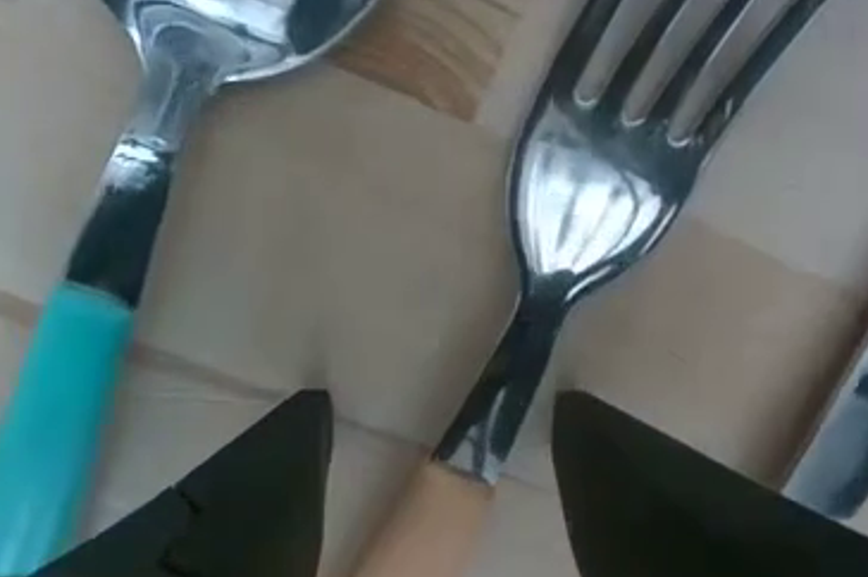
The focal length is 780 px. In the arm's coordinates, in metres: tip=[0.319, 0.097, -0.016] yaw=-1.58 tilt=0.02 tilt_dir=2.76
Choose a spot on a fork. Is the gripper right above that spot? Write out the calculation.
Fork: pixel (609, 160)
Spot straight below the gripper: (442, 417)
Offset right in the picture ≈ 0.019 m
Offset up in the picture ≈ 0.036 m
Picture right, in the arm's axes = (cos(yaw), sin(yaw)) = (cos(-1.58), sin(-1.58)) = (-0.009, -1.000)
Picture up, in the arm's axes = (-sin(yaw), cos(yaw)) = (1.000, -0.009)
Move = offset right × picture right + offset up × picture up = 0.019 × (-0.009, -1.000) + 0.036 × (1.000, -0.009) = (0.036, -0.019) m
Target = tip + move = (0.319, 0.097) + (0.036, -0.019) = (0.355, 0.078) m
Distance to move = √(0.036² + (-0.019)²) = 0.041 m
Lined up (within 0.02 m)? 0.041 ≥ 0.02, so no
